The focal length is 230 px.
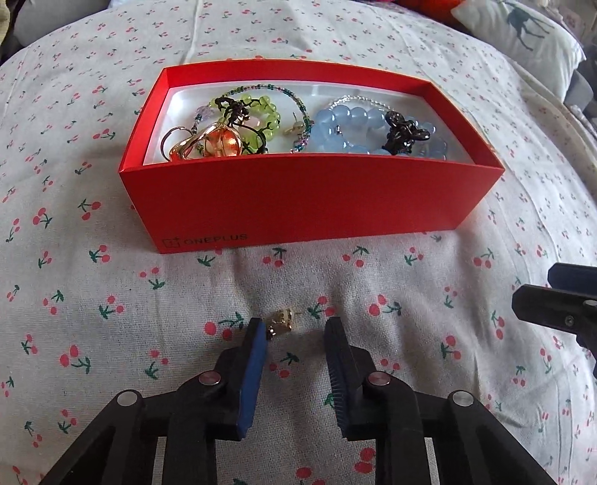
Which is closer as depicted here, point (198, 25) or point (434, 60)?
point (198, 25)

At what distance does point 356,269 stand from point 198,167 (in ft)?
0.284

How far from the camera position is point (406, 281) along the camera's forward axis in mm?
134

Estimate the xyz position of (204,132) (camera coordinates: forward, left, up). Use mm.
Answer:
(95, 37, 46)

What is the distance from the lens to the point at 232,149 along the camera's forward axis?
9.7 cm

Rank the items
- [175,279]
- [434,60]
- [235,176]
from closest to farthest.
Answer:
[235,176]
[175,279]
[434,60]

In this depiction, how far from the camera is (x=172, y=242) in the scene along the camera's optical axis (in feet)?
0.384

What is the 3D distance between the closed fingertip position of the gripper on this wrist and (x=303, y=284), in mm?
20

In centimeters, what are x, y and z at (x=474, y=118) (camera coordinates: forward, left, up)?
(23.6, -19.8, 14.9)

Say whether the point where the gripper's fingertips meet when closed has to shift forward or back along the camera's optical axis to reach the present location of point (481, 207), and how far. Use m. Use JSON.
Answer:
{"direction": "forward", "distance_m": 0.035}

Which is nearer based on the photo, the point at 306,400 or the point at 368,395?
the point at 368,395

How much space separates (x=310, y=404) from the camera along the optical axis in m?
0.101

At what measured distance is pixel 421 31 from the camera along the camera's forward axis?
13.13 inches

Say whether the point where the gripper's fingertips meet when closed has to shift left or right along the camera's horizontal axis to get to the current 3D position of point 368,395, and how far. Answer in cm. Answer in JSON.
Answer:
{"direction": "right", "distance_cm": 2.0}

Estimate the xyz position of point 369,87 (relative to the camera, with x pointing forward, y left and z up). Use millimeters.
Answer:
(153, -46, 107)

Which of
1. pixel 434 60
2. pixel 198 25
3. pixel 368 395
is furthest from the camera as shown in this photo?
pixel 434 60

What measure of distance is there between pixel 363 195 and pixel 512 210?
0.158 meters

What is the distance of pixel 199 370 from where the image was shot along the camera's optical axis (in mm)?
101

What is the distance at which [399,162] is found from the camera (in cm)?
9.8

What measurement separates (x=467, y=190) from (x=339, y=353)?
0.105 meters

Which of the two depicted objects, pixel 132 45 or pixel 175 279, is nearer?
pixel 175 279

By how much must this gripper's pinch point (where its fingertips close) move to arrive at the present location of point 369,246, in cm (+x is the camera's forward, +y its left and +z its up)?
(0.9, -3.7, 3.7)

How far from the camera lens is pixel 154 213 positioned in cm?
9.9

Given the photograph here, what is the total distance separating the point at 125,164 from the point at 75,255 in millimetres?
69

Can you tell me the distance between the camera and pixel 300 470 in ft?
0.277

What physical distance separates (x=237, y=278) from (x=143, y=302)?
4.6 cm
